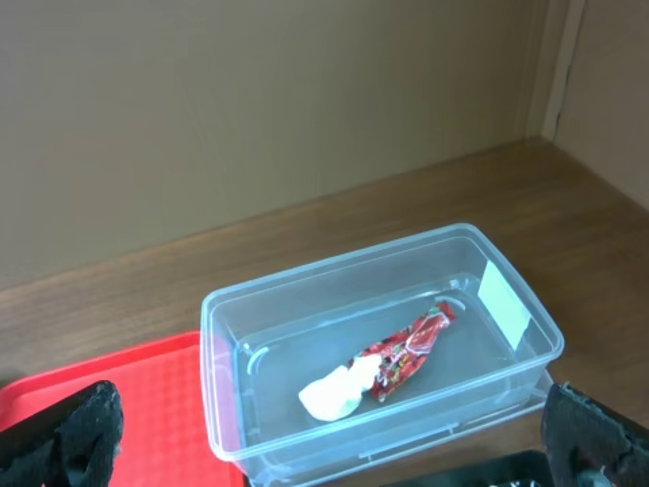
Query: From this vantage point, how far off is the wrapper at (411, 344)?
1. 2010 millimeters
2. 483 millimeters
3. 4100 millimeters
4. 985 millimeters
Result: 2.
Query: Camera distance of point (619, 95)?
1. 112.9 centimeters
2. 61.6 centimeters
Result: 2.
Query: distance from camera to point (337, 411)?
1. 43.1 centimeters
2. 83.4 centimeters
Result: 1.
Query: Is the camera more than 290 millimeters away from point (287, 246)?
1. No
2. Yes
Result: 2.
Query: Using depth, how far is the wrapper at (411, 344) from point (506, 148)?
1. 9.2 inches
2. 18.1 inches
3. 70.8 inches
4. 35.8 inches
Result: 2.
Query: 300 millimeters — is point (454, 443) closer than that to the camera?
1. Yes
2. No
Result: 2.
